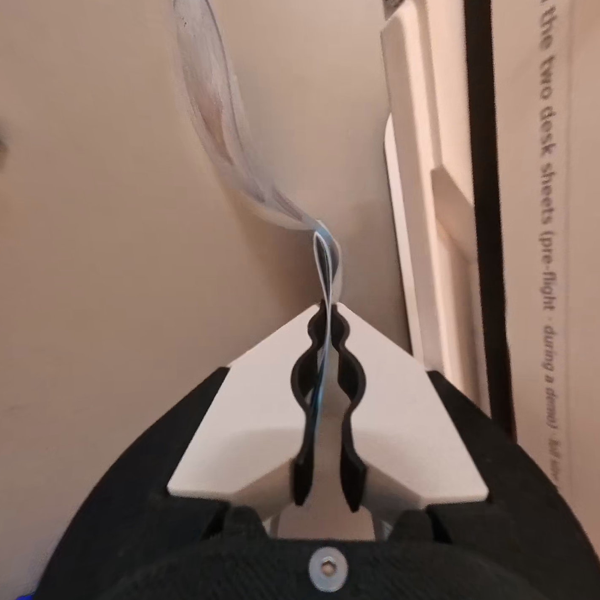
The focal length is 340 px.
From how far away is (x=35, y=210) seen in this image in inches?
9.61

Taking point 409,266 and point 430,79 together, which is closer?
point 430,79

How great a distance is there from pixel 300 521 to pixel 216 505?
0.268 m

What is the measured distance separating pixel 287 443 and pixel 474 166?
0.076 m

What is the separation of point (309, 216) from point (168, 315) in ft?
0.400

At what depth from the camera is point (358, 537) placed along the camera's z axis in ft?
0.902

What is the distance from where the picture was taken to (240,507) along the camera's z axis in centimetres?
5.9

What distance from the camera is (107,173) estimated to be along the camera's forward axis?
235mm

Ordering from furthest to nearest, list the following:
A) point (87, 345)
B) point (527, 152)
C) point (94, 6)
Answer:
point (87, 345) → point (94, 6) → point (527, 152)

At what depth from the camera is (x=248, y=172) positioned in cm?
21.5

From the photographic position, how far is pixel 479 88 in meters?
0.074

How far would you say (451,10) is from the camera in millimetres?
74

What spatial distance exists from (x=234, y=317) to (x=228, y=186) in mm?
85

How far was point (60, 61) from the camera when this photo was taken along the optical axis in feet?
0.738

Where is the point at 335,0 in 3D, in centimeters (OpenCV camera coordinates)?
(2.1, -16.1, 20.3)

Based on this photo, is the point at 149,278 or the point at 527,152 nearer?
the point at 527,152

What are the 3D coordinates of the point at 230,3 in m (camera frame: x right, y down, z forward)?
(-0.036, -0.160, 0.209)

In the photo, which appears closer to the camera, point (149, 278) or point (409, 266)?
point (409, 266)

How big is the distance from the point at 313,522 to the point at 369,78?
329mm

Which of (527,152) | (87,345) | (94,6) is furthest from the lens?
(87,345)

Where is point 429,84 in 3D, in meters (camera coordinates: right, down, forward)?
(0.029, -0.046, 0.077)

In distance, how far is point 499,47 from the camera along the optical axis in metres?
0.065
